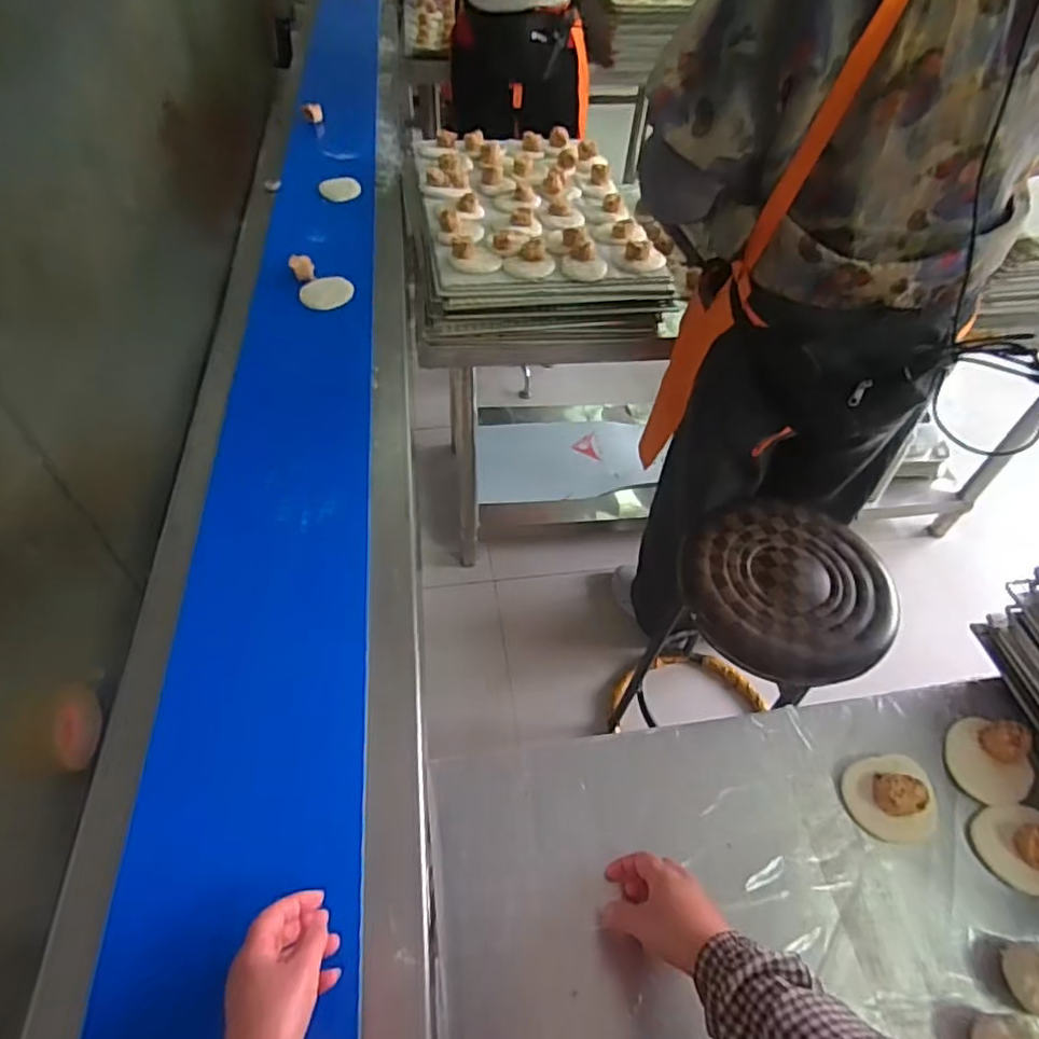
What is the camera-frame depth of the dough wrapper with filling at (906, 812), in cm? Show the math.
Opposite edges: (840, 797), (935, 797)
Physical span parallel to the image plane ≈ 9.2 cm
Span in the image = 935 - 840 = 95 px
Focal length ≈ 650 px
Depth = focal length * physical span / span in the image = 650 * 9.2 / 95 = 62.9 cm
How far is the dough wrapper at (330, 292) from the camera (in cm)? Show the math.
Opposite edges: (298, 297), (355, 290)
Physical span parallel to the image plane ≈ 9.6 cm
Span in the image = sqrt((355 - 298)^2 + (297 - 290)^2) = 57 px
Depth = focal length * physical span / span in the image = 650 * 9.6 / 57 = 109.5 cm
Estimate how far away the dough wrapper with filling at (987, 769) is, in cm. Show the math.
Opposite edges: (944, 761), (1031, 762)
Physical span parallel to the image plane ≈ 8.9 cm
Span in the image = sqrt((1031 - 944)^2 + (762 - 761)^2) = 87 px
Depth = focal length * physical span / span in the image = 650 * 8.9 / 87 = 66.5 cm
